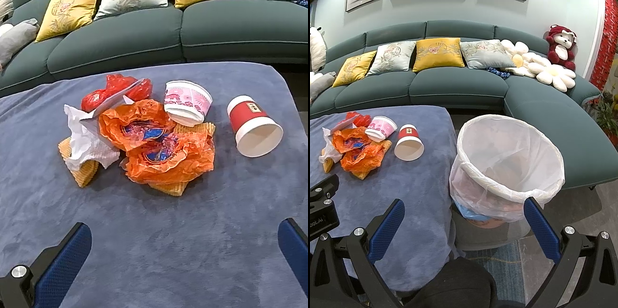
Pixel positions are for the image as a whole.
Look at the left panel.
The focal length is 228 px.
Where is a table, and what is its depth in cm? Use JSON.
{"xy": [145, 285], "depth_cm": 24.6}
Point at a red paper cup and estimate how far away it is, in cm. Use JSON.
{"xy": [252, 127], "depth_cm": 29.7}
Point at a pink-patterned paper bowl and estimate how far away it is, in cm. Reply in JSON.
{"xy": [188, 102], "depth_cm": 36.2}
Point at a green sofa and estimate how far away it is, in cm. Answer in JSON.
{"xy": [219, 33], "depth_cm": 84.0}
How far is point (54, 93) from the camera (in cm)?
56.0
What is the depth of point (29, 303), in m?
0.051
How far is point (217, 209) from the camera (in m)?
0.297
